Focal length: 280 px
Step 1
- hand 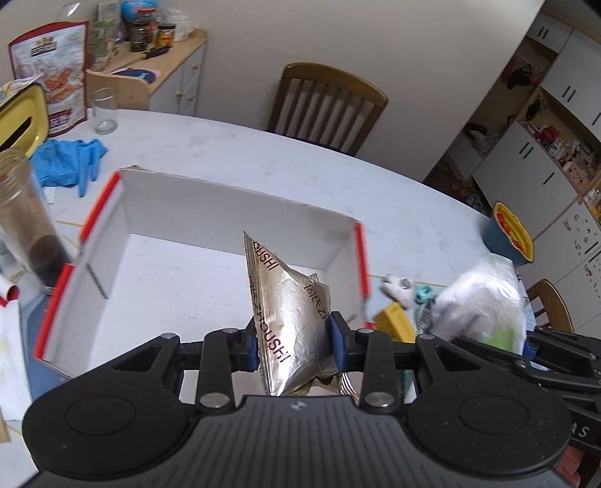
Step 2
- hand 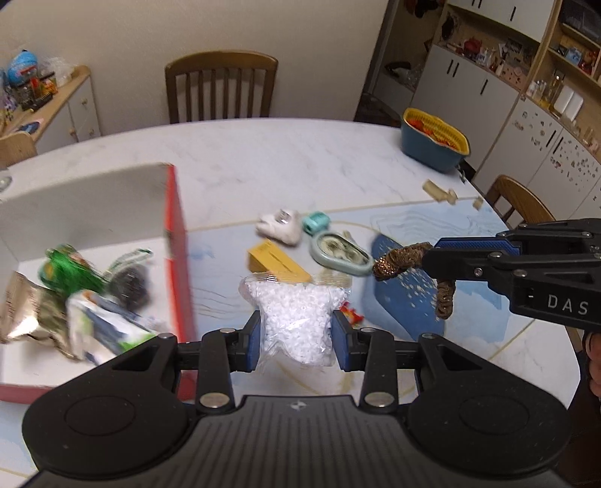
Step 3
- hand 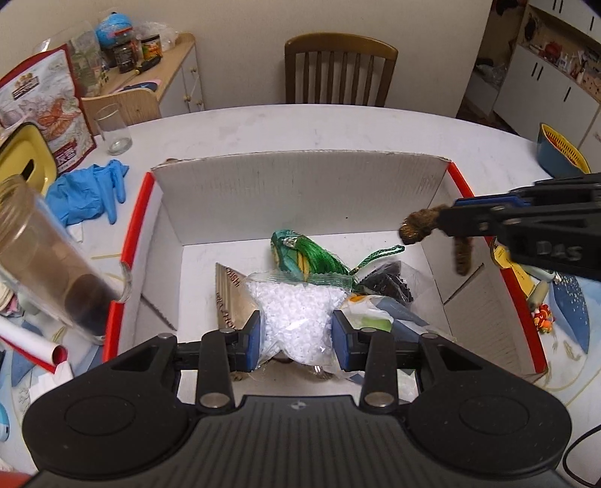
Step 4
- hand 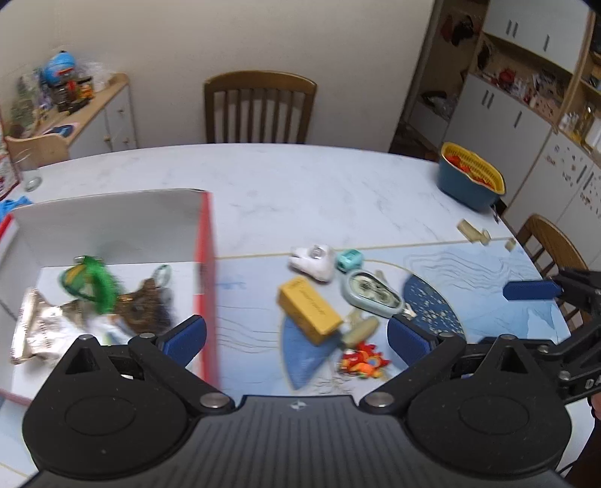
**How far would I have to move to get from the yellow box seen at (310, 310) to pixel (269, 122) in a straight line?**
1.047 m

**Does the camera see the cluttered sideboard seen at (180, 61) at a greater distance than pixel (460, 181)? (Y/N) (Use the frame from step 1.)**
N

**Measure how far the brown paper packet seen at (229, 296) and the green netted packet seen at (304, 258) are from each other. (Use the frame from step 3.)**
0.065 m

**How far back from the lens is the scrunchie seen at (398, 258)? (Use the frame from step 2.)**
0.182 m

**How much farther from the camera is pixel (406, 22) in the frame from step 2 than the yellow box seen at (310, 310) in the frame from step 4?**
1.740 m

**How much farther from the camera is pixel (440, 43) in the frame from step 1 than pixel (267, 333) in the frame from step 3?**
0.681 m

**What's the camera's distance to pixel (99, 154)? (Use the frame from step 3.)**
0.396 m

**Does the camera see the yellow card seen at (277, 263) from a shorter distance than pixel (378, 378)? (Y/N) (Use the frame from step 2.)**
N

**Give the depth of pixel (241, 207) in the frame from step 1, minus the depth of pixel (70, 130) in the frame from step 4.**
-0.195 m

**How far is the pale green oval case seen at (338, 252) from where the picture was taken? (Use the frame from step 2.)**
0.348 m

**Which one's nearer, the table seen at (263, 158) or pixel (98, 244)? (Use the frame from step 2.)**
Pixel (98, 244)

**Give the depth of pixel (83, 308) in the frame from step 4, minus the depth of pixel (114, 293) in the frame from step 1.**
-0.047 m

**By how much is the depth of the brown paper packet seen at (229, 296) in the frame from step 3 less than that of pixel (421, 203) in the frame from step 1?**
0.391 m

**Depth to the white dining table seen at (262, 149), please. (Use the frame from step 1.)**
0.511 m

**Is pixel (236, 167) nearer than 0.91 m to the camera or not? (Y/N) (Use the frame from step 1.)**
Y

